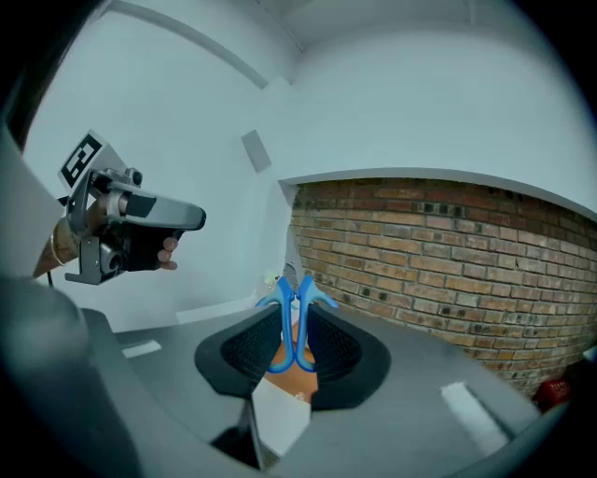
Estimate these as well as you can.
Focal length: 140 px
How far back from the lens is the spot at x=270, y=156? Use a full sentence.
The scene depth at the spot at x=270, y=156 is 731 millimetres.
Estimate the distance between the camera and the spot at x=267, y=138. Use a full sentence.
The z-distance from the camera to the spot at x=267, y=138 is 689 millimetres.
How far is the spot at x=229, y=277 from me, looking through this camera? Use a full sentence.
Relative to the camera, the spot at x=229, y=277 sits at a depth of 625 millimetres.
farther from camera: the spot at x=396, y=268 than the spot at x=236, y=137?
No
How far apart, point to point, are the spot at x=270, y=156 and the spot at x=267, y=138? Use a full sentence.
The vector from the spot at x=270, y=156 to the spot at x=267, y=138 has a length of 104 millimetres.
